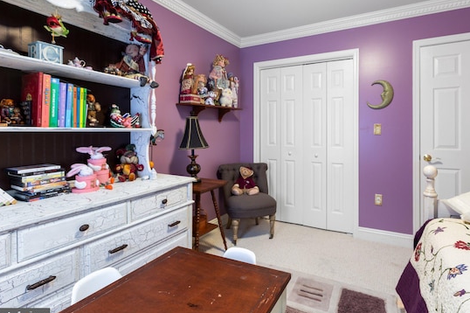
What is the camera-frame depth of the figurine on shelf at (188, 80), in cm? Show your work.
Edges: (188, 63), (186, 94)
Real span parallel to the image plane ≈ 31.7 cm
Span in pixels = √((188 - 186)² + (94 - 63)²) = 31 px
Focal length ≈ 250 px
Depth = focal length × real span / span in pixels = 250 × 31.7 / 31 = 255.6 cm
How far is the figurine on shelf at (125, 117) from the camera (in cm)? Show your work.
Edges: (109, 116), (140, 116)
Real span parallel to the image plane ≈ 22.1 cm
Span in pixels = 140 - 109 = 31 px
Depth = focal length × real span / span in pixels = 250 × 22.1 / 31 = 178.2 cm
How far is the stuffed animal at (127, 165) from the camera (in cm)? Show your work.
Edges: (129, 144), (129, 181)
Real span parallel to the image plane ≈ 28.0 cm
Span in pixels = 181 - 144 = 37 px
Depth = focal length × real span / span in pixels = 250 × 28.0 / 37 = 189.2 cm
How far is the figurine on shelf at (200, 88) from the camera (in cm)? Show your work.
Edges: (200, 73), (200, 103)
Real span parallel to the image plane ≈ 31.3 cm
Span in pixels = 103 - 73 = 30 px
Depth = focal length × real span / span in pixels = 250 × 31.3 / 30 = 260.8 cm
